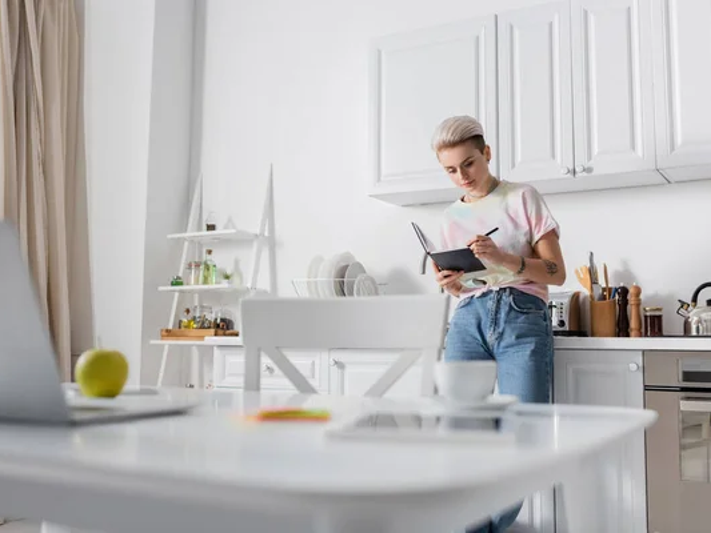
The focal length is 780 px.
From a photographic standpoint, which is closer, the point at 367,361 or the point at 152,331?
the point at 367,361

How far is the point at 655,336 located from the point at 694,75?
942 millimetres

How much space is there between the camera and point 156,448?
0.64m

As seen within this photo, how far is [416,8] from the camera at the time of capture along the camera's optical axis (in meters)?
3.72

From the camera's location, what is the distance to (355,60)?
3852mm

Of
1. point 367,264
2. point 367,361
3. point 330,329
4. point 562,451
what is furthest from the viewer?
point 367,264

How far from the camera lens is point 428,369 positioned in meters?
1.50

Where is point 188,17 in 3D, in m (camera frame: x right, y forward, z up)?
(-0.92, 4.28, 1.38)

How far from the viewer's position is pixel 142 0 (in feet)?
13.3

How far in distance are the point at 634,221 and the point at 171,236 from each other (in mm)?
2164

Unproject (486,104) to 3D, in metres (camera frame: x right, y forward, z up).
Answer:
(0.53, 3.14, 0.66)

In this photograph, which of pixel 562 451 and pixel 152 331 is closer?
pixel 562 451

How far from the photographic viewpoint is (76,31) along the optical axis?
4111 millimetres

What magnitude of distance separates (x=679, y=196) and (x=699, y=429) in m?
1.03

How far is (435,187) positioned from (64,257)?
6.13 ft

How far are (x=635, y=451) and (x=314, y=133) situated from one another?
7.20 feet

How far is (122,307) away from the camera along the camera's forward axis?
3884mm

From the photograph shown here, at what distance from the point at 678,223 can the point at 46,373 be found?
2816 millimetres

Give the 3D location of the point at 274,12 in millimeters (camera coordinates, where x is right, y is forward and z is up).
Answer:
(-432, 4113, 1349)

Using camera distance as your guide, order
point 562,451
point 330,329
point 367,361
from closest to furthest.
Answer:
point 562,451 < point 330,329 < point 367,361

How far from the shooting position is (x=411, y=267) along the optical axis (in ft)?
11.8

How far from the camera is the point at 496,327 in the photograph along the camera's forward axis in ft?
7.70

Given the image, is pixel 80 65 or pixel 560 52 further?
pixel 80 65
